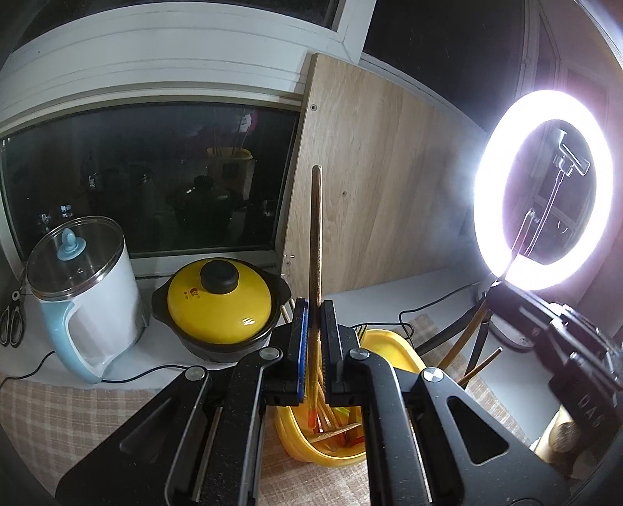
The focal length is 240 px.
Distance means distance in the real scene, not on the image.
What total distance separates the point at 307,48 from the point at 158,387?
0.51m

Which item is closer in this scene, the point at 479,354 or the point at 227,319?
the point at 227,319

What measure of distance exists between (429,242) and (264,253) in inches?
16.19

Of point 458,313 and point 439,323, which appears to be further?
point 458,313

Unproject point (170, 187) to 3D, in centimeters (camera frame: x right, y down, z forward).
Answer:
(-24.3, -10.1, 35.2)

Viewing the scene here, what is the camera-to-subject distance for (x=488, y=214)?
20.1 centimetres

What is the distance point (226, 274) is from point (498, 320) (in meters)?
0.60

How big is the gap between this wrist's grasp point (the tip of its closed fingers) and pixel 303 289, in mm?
313

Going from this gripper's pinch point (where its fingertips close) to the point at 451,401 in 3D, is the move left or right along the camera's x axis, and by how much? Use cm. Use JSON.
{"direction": "right", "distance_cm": 4.3}

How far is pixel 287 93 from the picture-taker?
0.29 metres

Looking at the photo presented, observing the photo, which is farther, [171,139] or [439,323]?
[439,323]

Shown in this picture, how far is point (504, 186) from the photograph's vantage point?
0.597 feet

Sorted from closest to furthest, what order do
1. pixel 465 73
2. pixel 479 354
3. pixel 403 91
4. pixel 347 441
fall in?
pixel 347 441 → pixel 479 354 → pixel 403 91 → pixel 465 73

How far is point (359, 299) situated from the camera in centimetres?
49.0

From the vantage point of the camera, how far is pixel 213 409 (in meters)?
0.06

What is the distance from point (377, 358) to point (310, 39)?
0.38 m

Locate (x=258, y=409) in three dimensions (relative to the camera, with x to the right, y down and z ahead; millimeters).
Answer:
(-15, 46, 55)

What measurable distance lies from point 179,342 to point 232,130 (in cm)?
34.3

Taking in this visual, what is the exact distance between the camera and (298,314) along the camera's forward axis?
103 millimetres

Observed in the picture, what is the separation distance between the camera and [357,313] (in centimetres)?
45.2

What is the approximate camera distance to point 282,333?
93 millimetres

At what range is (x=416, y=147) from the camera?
1.313 ft

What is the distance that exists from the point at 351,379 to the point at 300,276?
35.0 centimetres

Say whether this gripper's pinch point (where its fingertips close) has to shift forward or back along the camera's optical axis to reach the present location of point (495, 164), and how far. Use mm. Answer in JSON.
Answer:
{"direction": "forward", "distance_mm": 43}

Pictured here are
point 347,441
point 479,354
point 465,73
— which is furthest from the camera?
point 465,73

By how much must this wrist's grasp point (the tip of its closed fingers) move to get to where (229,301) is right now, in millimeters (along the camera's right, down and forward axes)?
(-101, 32, 145)

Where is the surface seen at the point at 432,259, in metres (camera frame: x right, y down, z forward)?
(0.338, 0.036, 0.618)
